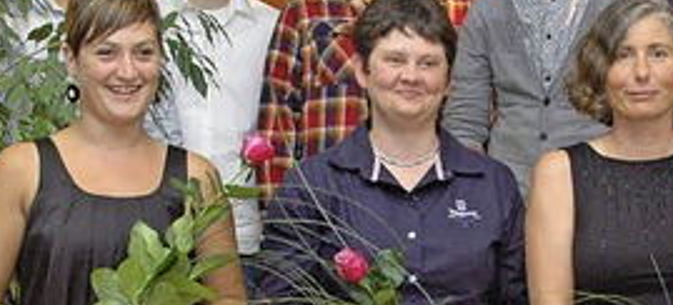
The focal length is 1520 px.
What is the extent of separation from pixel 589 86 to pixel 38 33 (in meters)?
1.43

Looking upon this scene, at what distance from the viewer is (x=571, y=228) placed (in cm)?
283

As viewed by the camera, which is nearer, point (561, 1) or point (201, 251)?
point (201, 251)

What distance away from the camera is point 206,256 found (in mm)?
2798

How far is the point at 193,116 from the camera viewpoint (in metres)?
4.32

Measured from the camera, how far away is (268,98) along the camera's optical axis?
13.6ft

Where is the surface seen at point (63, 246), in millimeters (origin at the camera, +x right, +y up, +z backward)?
(-482, -167, -2787)

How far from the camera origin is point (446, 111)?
388cm

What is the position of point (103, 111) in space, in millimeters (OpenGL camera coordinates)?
(-426, 76, -2878)

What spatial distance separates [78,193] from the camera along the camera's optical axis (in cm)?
282

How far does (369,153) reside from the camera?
296cm

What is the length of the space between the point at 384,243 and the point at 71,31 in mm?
710

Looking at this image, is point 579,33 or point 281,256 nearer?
point 281,256

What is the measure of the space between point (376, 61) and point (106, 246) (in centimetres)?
62

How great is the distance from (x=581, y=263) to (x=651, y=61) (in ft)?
1.37

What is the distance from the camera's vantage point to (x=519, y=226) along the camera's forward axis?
2.95 metres

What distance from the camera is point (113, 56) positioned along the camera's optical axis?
9.46ft

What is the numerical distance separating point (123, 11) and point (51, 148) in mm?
288

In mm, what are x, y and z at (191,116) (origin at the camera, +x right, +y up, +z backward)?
(-401, 101, -4322)

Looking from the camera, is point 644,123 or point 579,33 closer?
point 644,123

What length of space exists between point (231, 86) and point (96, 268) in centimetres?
164
